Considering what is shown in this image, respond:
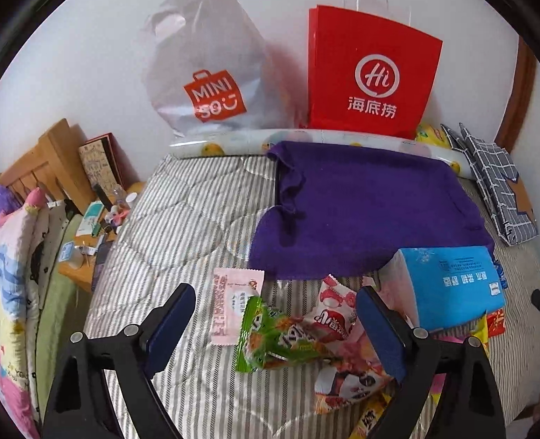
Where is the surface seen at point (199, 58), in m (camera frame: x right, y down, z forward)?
(-0.107, -0.243, 0.245)

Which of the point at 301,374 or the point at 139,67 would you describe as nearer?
the point at 301,374

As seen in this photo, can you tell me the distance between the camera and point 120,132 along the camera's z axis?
504 mm

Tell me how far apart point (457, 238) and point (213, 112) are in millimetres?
449

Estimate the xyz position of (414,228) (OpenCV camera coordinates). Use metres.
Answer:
(0.203, 0.011, 0.256)

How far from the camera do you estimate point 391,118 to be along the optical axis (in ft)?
1.102

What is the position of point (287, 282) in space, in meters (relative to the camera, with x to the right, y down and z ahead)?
(0.018, 0.067, 0.223)

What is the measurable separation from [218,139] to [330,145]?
189 millimetres

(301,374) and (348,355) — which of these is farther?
(301,374)

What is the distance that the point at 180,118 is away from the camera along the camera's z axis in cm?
34.2

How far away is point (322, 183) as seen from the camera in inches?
12.50

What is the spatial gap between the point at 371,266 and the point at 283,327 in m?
0.119

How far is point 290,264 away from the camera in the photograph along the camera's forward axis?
0.689ft

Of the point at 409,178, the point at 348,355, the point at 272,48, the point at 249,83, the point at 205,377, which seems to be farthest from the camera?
the point at 272,48

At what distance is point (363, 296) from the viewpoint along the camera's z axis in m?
0.099

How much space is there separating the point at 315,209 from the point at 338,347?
17.6 cm

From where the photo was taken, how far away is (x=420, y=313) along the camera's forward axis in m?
0.135

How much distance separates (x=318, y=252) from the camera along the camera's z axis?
20.4cm

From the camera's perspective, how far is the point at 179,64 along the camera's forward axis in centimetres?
25.2

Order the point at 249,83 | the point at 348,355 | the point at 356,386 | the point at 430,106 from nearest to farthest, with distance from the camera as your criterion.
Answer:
the point at 356,386 → the point at 348,355 → the point at 249,83 → the point at 430,106

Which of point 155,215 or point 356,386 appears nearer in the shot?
point 356,386

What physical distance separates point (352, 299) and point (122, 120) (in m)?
0.692

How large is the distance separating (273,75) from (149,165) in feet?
1.626
